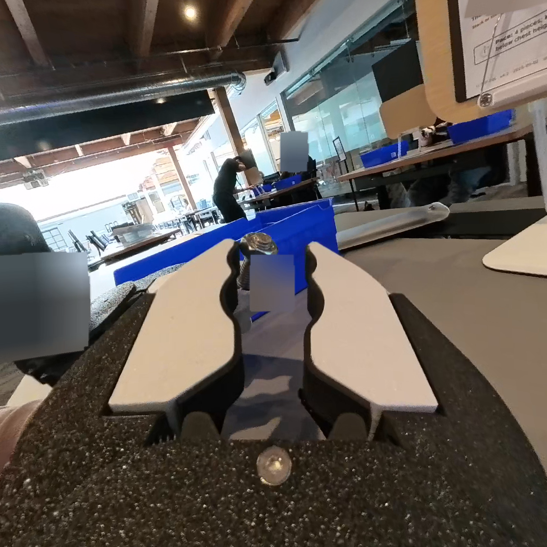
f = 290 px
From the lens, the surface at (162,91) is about 4.3 m away.
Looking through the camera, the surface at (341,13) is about 3.9 m away.
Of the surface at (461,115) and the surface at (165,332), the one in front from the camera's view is the surface at (165,332).
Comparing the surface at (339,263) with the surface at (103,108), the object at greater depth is the surface at (103,108).
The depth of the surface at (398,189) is 2.7 m.
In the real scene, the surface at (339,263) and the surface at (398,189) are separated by 2.9 m, point to point.
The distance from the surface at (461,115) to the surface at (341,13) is 5.0 m.
